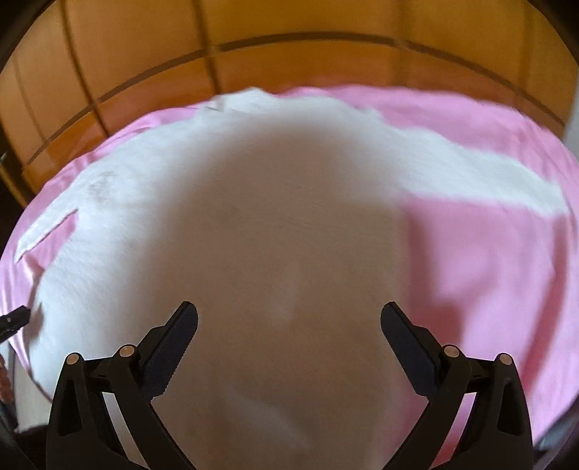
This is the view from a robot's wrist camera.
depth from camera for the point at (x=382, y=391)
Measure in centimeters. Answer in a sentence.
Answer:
The camera sees the point at (x=382, y=391) at a depth of 10.7 centimeters.
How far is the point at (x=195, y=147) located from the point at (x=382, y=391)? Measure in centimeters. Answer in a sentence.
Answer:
The distance from the point at (x=195, y=147) to the point at (x=382, y=391) is 30.3 centimeters.
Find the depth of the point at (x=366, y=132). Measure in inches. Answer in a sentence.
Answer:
Relative to the camera, the point at (x=366, y=132) sits at a depth of 9.4 inches.
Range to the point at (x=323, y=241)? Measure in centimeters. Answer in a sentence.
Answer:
The distance between the lens and the point at (x=323, y=241) is 16.8 centimeters.
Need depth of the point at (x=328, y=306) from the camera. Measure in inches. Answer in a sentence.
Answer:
Along the camera's viewing axis, the point at (x=328, y=306) is 5.6 inches out.
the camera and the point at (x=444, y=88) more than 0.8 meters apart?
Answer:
No.
